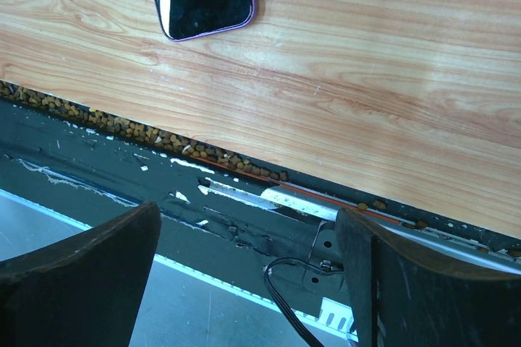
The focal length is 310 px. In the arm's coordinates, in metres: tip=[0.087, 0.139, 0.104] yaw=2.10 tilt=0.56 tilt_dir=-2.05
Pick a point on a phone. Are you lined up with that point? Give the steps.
Phone: pixel (192, 18)
Where the gripper would land: (292, 147)
Offset right in the image ~ -0.068 m
Offset up in the image ~ 0.088 m
Image right, in the arm's axes = (cos(yaw), sin(yaw)) = (cos(2.10), sin(2.10)) = (-0.505, 0.863)
Image up, in the arm's axes = (-sin(yaw), cos(yaw)) = (-0.863, -0.505)
Move = offset right * image right + offset up * image up = -0.068 * (-0.505, 0.863) + 0.088 * (-0.863, -0.505) = (-0.042, -0.103) m
New position = tip + move = (0.087, 0.139) + (-0.042, -0.103) = (0.045, 0.036) m
Distance to move = sqrt((-0.042)**2 + (-0.103)**2) = 0.111 m
Lined up (within 0.02 m)? 0.111 >= 0.02, so no
